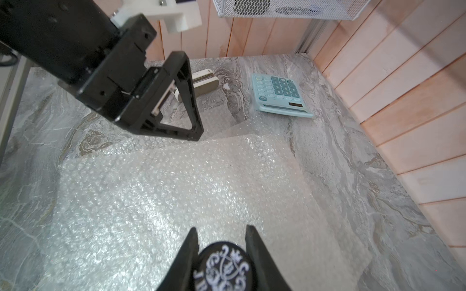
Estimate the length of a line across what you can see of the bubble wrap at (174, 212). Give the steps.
True span ≈ 41.2 cm
Endpoints: (55, 212), (321, 212)
Span in the image = 321 − 55 = 266 px
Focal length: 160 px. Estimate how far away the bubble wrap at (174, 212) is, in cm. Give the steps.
Depth = focal length × true span ÷ span in the image = 160 × 41.2 ÷ 266 = 24.8 cm
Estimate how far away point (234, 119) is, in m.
0.351
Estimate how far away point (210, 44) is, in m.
0.437
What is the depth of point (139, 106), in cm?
10.7
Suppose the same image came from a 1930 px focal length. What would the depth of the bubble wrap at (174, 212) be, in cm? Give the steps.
Depth = focal length × true span ÷ span in the image = 1930 × 41.2 ÷ 266 = 298.9 cm
